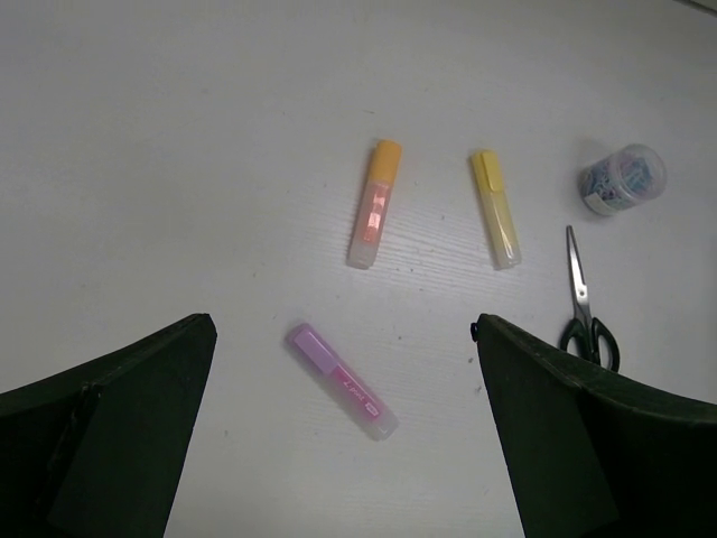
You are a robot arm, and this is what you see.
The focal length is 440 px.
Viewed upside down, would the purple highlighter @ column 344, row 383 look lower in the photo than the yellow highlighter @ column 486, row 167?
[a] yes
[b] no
[b]
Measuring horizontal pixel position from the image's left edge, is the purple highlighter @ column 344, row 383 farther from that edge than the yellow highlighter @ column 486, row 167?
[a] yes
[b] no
[b]
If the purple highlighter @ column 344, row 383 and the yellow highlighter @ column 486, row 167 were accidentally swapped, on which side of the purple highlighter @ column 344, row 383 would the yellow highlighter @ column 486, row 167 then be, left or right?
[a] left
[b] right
[a]
